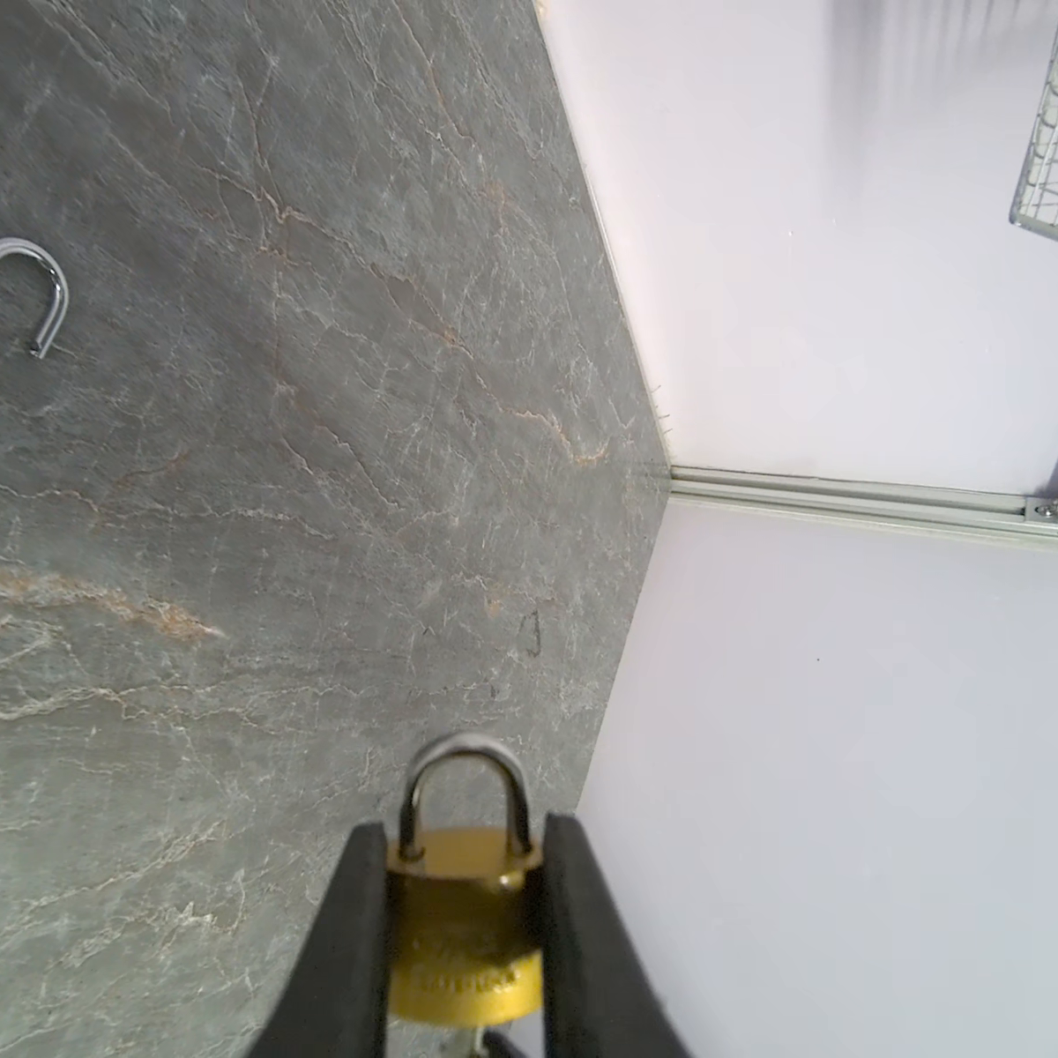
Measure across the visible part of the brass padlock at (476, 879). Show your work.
Physical size ≈ 2.1 cm
Edge pixels: (389, 880), (539, 879)
Size in the image = √((539 − 389)² + (880 − 879)²) = 150 px
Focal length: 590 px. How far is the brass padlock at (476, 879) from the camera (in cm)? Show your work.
Depth = focal length × physical size ÷ size in the image = 590 × 2.1 ÷ 150 = 8.3 cm
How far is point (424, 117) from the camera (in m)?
0.314
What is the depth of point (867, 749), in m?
0.588
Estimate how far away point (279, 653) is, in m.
0.281
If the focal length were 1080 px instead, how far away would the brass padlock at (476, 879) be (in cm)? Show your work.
Depth = focal length × physical size ÷ size in the image = 1080 × 2.1 ÷ 150 = 15.1 cm
